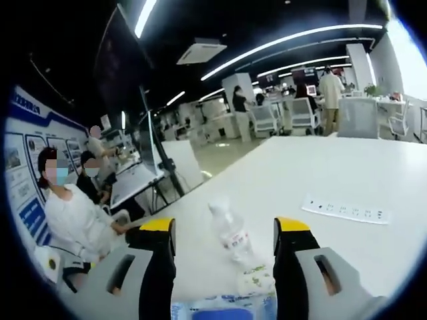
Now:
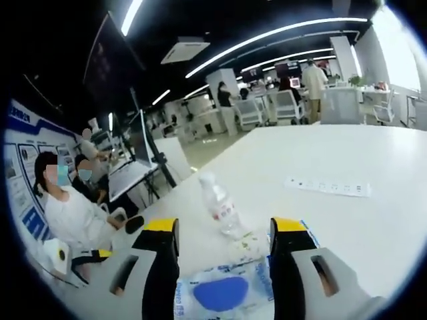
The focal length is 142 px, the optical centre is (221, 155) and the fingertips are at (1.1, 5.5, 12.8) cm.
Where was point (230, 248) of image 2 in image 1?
[239, 281]
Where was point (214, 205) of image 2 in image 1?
[225, 232]
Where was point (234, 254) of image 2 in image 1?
[243, 288]
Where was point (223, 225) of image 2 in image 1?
[232, 252]
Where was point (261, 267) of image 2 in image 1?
[270, 300]
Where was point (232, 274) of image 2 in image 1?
[236, 305]
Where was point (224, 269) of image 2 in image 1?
[228, 298]
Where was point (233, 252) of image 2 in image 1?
[242, 286]
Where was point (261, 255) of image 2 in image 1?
[271, 291]
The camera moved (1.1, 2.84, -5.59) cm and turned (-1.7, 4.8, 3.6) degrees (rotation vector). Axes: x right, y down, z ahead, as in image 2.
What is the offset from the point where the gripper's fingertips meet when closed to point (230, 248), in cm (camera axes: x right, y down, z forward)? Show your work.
Match in image 1: (239, 281)
Lens distortion: too large to triangulate
Depth ≈ 22.9 cm
Right of the camera ≈ 1.7 cm
Down from the camera ≈ 18.0 cm
From the fingertips = (right, down, depth) - fingertips = (1.7, 18.0, 22.9) - (1.1, 5.5, 12.8) = (0.6, 12.5, 10.1) cm
Would closing now pinch that exact spot? no
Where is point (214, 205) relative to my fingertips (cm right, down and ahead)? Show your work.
Match in image 1: (225, 232)
Lens distortion: too large to triangulate
Depth ≈ 27.5 cm
Right of the camera ≈ -1.5 cm
Down from the camera ≈ 10.3 cm
From the fingertips = (right, down, depth) - fingertips = (-1.5, 10.3, 27.5) - (1.1, 5.5, 12.8) = (-2.6, 4.8, 14.7) cm
Would closing now pinch that exact spot? no
